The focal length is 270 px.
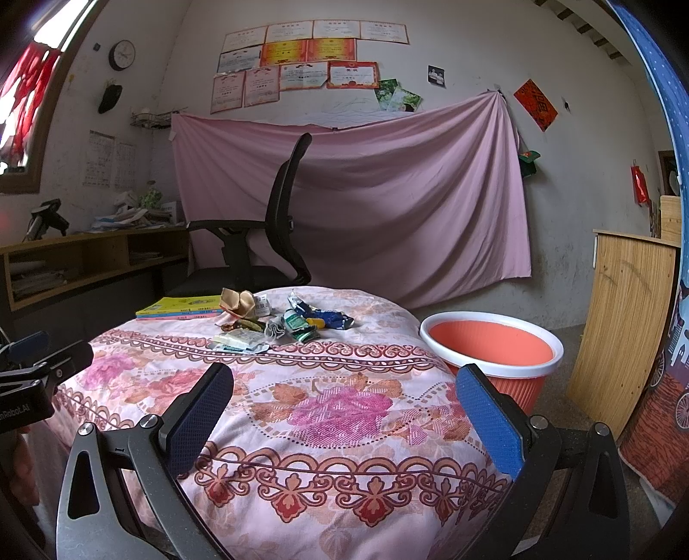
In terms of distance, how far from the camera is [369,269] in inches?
49.77

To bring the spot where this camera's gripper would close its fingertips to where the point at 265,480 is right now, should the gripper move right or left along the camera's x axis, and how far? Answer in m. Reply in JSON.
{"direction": "left", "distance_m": 0.047}

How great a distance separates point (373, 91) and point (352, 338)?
136.6cm

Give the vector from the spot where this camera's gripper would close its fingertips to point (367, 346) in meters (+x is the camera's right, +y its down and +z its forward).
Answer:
(0.030, 0.033, 0.177)

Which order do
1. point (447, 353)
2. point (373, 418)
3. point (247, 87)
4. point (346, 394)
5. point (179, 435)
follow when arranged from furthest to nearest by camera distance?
1. point (247, 87)
2. point (447, 353)
3. point (346, 394)
4. point (373, 418)
5. point (179, 435)

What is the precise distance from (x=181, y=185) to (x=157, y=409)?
1251 mm

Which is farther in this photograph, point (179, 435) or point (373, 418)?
point (373, 418)

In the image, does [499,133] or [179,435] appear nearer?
[179,435]

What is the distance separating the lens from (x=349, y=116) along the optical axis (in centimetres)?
115.2

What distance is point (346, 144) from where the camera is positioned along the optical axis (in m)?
1.13

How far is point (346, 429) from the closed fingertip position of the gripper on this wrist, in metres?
0.08

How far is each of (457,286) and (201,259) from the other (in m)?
1.29

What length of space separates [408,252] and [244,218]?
0.80 metres

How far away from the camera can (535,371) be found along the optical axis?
27.9 centimetres

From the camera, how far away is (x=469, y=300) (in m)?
1.35

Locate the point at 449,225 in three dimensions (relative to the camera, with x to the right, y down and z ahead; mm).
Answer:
(542, -309, 1220)

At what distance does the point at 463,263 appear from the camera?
1.26 meters

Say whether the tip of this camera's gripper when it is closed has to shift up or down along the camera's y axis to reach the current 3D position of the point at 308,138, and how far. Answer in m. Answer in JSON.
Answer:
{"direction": "up", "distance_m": 0.527}

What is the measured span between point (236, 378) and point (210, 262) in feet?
3.52

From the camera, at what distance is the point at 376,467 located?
13.5 centimetres

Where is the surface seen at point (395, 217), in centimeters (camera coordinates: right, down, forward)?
(25.5, -33.1, 120.5)

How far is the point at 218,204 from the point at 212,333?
993mm

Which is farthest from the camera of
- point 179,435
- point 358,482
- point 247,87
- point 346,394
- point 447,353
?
point 247,87

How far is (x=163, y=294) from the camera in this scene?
1295mm

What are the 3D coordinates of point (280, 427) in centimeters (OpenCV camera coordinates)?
(-4.5, 10.3, 17.2)

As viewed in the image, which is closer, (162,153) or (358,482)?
(358,482)

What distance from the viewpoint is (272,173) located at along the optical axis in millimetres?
1138
